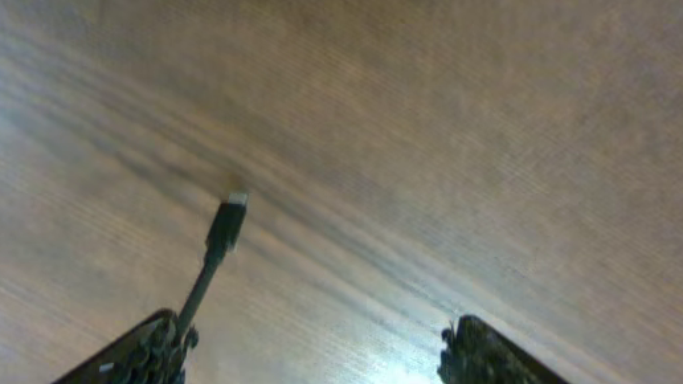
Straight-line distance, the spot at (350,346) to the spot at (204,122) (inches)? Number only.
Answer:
4.3
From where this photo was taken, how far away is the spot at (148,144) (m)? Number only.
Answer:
0.163
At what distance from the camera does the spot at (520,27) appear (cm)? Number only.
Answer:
15.8
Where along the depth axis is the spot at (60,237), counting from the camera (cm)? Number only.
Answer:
17.0
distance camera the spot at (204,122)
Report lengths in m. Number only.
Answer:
0.161
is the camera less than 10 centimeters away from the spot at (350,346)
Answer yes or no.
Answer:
no
